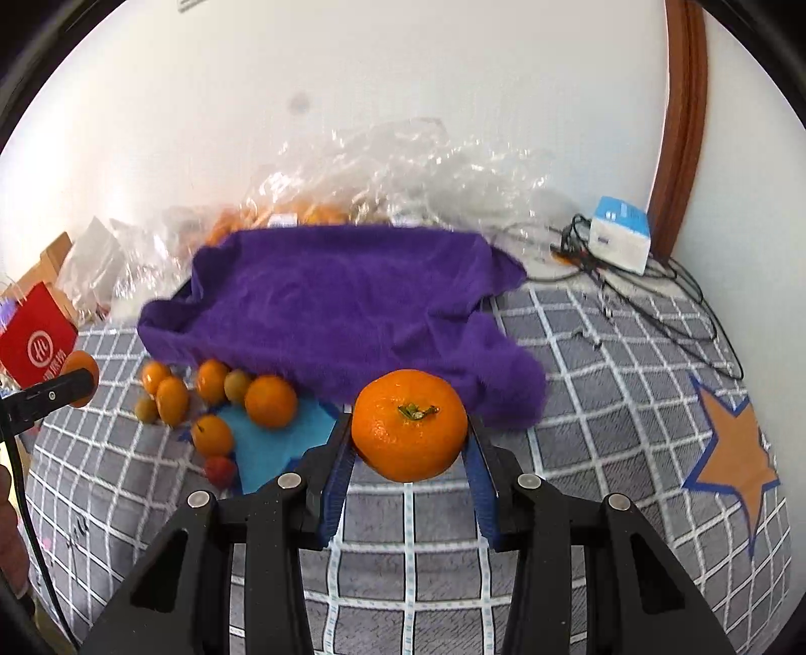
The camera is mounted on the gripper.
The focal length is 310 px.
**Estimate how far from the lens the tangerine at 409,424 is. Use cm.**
Close to 9.5 cm.

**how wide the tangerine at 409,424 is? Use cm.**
Around 3.9 cm across.

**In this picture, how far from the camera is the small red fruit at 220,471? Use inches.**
Roughly 6.6 in from the viewpoint.

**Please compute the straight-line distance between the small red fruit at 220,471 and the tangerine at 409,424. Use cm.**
Roughly 15.7 cm.

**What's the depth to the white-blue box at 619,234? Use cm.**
That's 31.7 cm.

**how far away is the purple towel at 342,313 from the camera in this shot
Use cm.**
The purple towel at 342,313 sits about 28.4 cm away.

